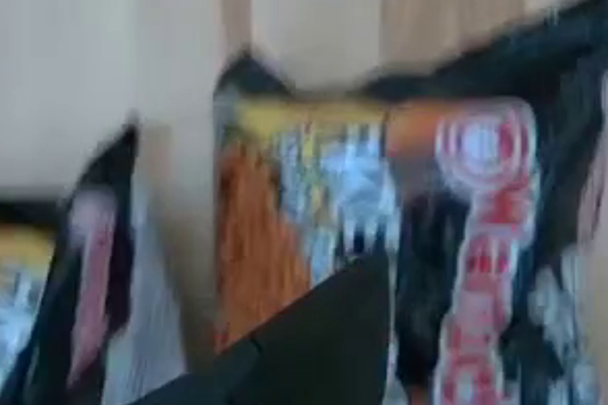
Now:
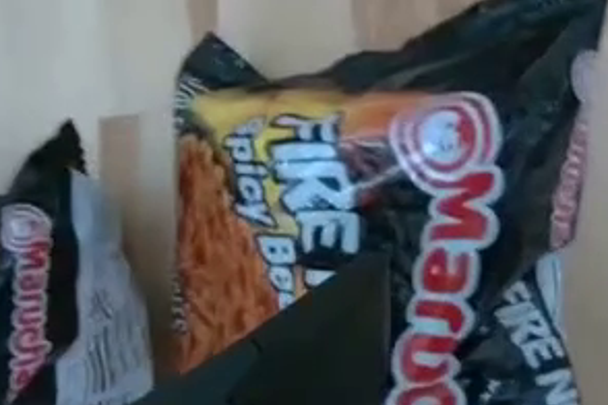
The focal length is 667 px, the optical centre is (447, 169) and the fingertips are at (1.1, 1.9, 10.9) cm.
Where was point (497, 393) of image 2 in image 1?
[529, 381]
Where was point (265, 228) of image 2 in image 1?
[309, 225]
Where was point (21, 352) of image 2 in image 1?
[83, 336]
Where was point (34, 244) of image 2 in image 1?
[98, 236]
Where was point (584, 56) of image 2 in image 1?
out of view
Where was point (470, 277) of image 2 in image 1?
[508, 271]
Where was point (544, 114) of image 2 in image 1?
[573, 128]
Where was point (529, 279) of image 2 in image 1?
[557, 275]
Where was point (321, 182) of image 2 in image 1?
[367, 184]
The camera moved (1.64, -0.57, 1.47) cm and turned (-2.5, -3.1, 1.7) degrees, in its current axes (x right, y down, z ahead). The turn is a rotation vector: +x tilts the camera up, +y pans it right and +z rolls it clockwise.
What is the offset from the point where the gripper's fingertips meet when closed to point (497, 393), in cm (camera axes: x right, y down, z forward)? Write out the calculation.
Same point in image 1: (529, 381)
Lens distortion: small
Without the rotation = (529, 381) rotated by (2.5, 3.1, -1.7) degrees = (570, 348)
Parallax in x = 570 - 497 = 73 px
Pixels from centre = 570 - 447 = 123 px
Depth = (focal length * move right - pixels from centre * move ahead) / parallax = (667 * 1.64 - 123 * 1.47) / 73 = (1093.88 - 180.81) / 73 = 913.07 / 73 = 12.5 cm
Right of the camera = (x - centre x) * depth / focal length = (497 - 447) * 12.5 / 667 = 0.9 cm
Down from the camera = (y - centre y) * depth / focal length = (393 - 169) * 12.5 / 667 = 4.2 cm
From the fingertips = (right, down, depth) - fingertips = (0.9, 4.2, 12.5) - (1.1, 1.9, 10.9) = (-0.2, 2.3, 1.6) cm
Would the fingertips close on that exact spot? no
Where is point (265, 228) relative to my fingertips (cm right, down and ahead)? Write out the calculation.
Same point in image 1: (309, 225)
Lens distortion: small
Without the rotation = (309, 225) rotated by (2.5, 3.1, -1.7) degrees = (348, 199)
Parallax in x = 348 - 265 = 83 px
Pixels from centre = 348 - 447 = -99 px
Depth = (focal length * move right - pixels from centre * move ahead) / parallax = (667 * 1.64 - (-99) * 1.47) / 83 = (1093.88 - (-145.53)) / 83 = 1239.41 / 83 = 14.9 cm
Right of the camera = (x - centre x) * depth / focal length = (265 - 447) * 14.9 / 667 = -4.1 cm
Down from the camera = (y - centre y) * depth / focal length = (228 - 169) * 14.9 / 667 = 1.3 cm
From the fingertips = (right, down, depth) - fingertips = (-4.1, 1.3, 14.9) - (1.1, 1.9, 10.9) = (-5.2, -0.6, 4.0) cm
Would the fingertips close on that exact spot? no
